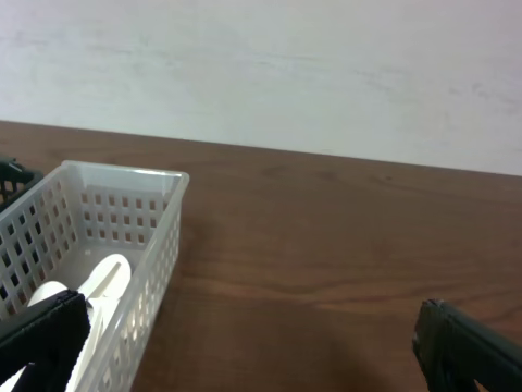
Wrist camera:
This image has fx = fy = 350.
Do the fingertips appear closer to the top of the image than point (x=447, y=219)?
No.
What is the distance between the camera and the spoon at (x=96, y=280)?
31.4 cm.
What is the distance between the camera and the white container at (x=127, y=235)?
36.8 cm.
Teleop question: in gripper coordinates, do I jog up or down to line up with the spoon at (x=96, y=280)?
Down.
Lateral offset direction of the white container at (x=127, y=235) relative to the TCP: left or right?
Left.
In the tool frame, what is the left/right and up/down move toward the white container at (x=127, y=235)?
12.9 cm left; 12.1 cm down.
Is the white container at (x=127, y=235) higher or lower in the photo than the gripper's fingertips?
Higher.
